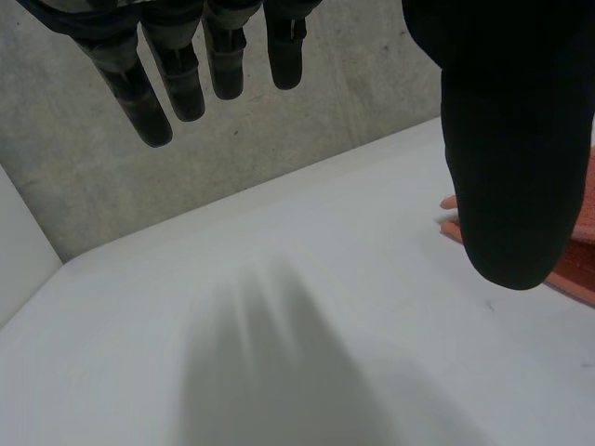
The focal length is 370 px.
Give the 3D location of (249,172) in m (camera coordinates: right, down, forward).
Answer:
(-0.088, -0.097, 0.661)

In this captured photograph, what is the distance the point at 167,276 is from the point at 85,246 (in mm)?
321

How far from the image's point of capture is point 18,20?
525 millimetres

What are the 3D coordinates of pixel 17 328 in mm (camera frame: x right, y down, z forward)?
(-315, 115, 405)

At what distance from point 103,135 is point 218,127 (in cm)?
18.5

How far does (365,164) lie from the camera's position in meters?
0.559

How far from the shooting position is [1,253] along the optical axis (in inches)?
18.75

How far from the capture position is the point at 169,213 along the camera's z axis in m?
0.645

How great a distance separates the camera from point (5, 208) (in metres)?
0.521

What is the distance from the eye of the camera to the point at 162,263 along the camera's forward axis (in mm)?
444

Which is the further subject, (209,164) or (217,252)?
(209,164)

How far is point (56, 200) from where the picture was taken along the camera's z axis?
59.8cm

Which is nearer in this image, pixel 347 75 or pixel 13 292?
pixel 13 292

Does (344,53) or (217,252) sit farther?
(344,53)

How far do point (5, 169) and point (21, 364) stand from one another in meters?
0.388

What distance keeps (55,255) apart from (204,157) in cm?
29.3

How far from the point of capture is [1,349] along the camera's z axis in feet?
1.200

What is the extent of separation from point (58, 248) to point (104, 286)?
0.253m

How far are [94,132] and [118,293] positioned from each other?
31.9cm

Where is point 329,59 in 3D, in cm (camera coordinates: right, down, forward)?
(5.5, -29.4, 64.2)

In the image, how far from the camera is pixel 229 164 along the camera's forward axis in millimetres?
649
